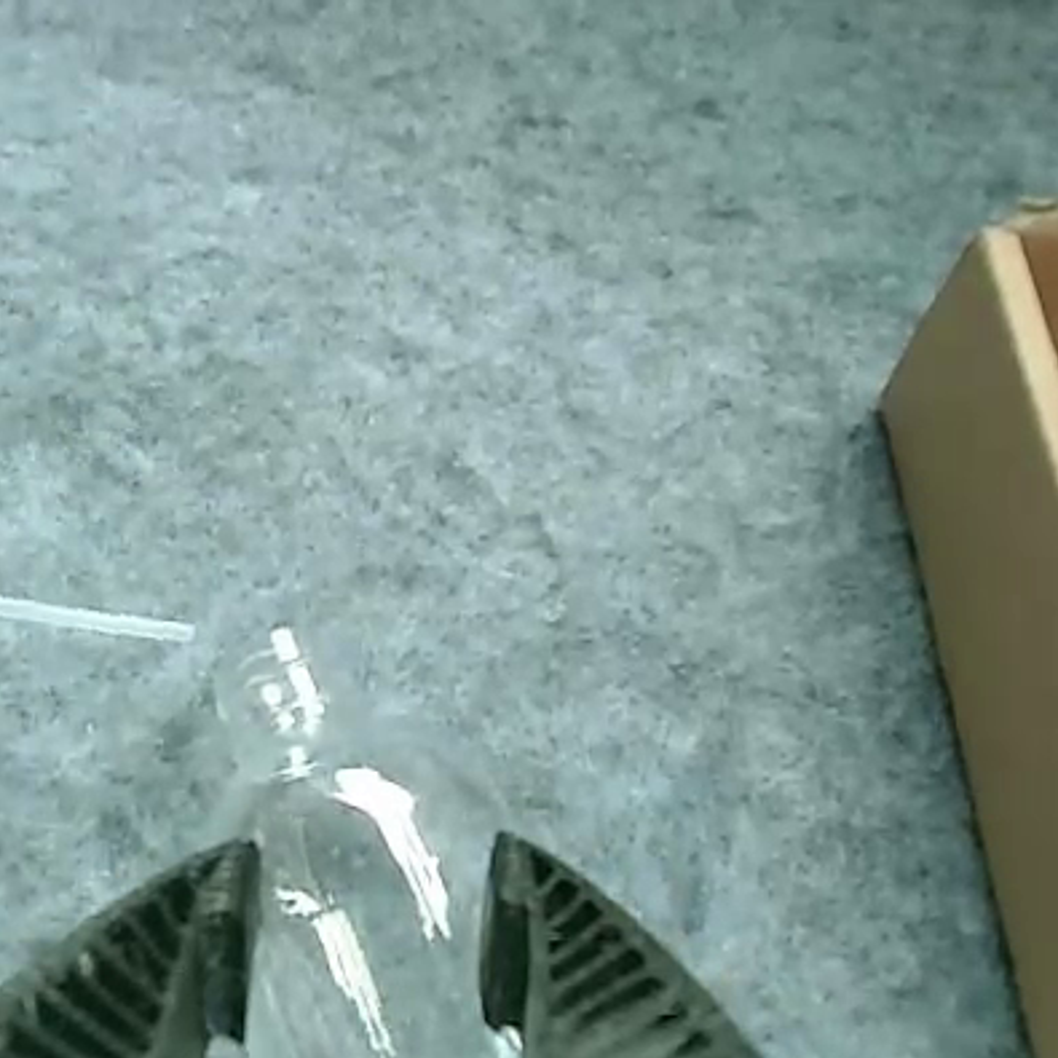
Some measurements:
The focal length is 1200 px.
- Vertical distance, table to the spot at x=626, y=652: 0 mm
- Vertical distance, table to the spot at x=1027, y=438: 38 mm
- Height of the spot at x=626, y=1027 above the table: 73 mm
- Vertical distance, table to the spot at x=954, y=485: 18 mm
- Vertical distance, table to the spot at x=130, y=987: 64 mm
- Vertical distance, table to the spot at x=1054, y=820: 21 mm
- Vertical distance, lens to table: 171 mm
